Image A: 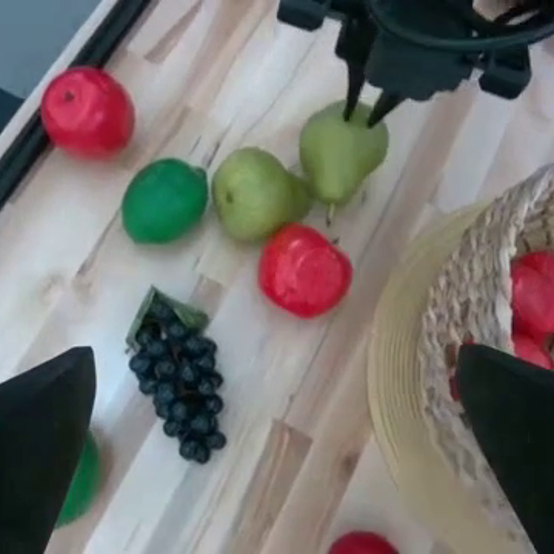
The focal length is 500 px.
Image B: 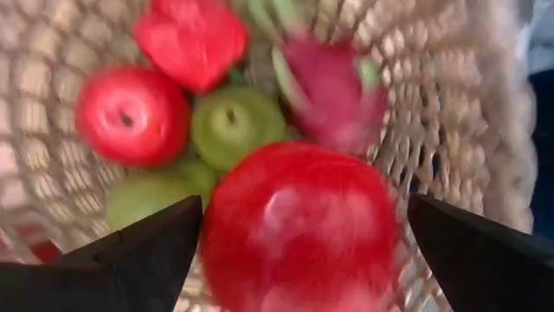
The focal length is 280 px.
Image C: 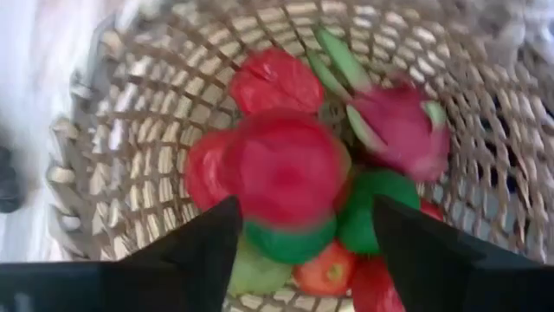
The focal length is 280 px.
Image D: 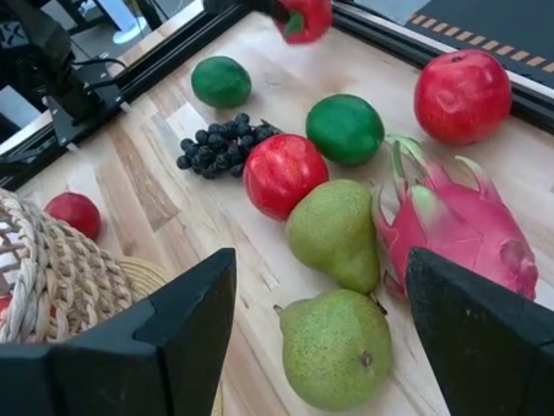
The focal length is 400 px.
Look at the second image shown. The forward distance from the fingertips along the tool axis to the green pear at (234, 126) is 9.5 cm.
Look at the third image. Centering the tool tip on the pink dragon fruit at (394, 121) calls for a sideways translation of 8.9 cm right.
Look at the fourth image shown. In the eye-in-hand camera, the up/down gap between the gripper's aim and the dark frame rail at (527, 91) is 1.9 cm up.
